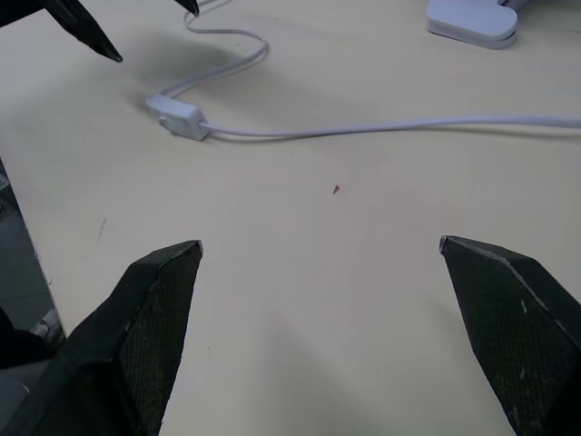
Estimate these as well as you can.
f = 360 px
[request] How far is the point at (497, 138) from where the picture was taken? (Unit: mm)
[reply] Maybe 219 mm.
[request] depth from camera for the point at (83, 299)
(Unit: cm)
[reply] Roughly 19.7 cm from the viewpoint.
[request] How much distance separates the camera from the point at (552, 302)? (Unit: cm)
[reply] It's about 6.3 cm away.
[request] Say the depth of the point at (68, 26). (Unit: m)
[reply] About 0.257 m.
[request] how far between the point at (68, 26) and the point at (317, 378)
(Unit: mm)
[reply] Roughly 290 mm.
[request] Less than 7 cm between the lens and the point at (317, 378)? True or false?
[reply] False.
